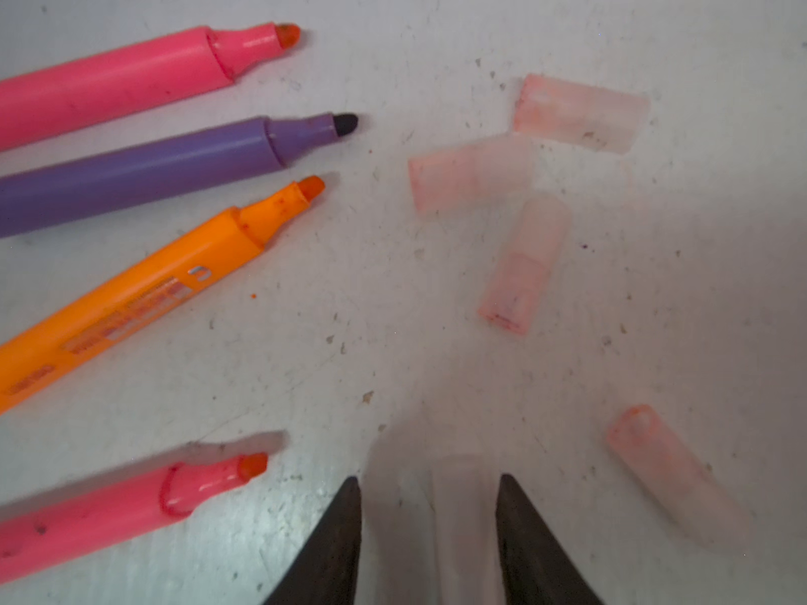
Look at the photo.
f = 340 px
- Scanning upward from the bottom edge of the image, which of the orange pen at (64, 341) or the purple pen at (101, 183) do you hit first?
- The orange pen
- Which way would you flick the frosted pen cap at (544, 219), left or right from the camera's view, to widen its gap to the purple pen at (101, 183)?
- Right
- In a vertically flipped version of this photo, is the purple pen at (101, 183) on the right or left?
- Left
- Which direction, left or right, do you sweep the orange pen at (64, 341) to get it farther from the gripper, as the camera sees it?
- Left
- Rotate this picture by 180°. Which side is the frosted pen cap at (544, 219) on relative to the orange pen at (64, 341), left or right?
- Left
- Reading the picture as a north-up map, is the orange pen at (64, 341) further south than the purple pen at (101, 183)?
- Yes
